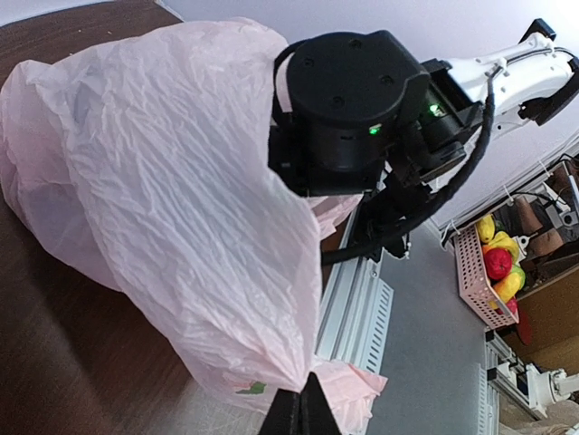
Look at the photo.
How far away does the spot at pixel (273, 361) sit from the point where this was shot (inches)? 2.9
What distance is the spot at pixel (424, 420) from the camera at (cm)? 38.4
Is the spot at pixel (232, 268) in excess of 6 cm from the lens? Yep.
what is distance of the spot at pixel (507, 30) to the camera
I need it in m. 0.426
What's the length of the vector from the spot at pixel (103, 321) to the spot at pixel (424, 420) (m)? 0.461
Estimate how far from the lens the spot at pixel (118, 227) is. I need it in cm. 8.2
